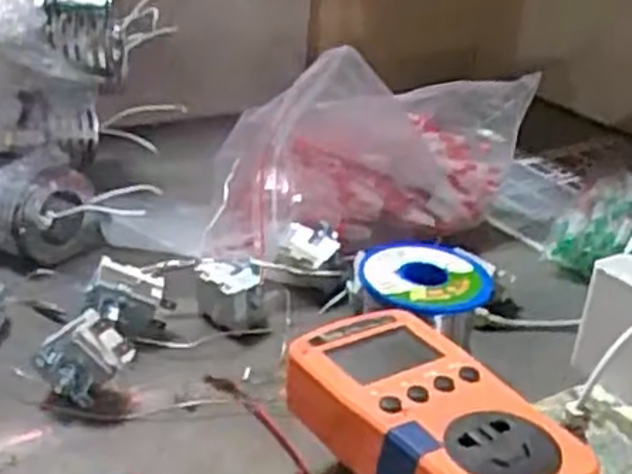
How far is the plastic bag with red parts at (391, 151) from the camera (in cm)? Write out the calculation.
Edge pixels: (216, 157), (513, 155)
Real size: about 19.2 cm
Size in the image = sqrt((513 - 216)^2 + (157 - 155)^2) = 297 px
Focal length: about 920 px
Depth = focal length * real size / size in the image = 920 * 19.2 / 297 = 59.5 cm
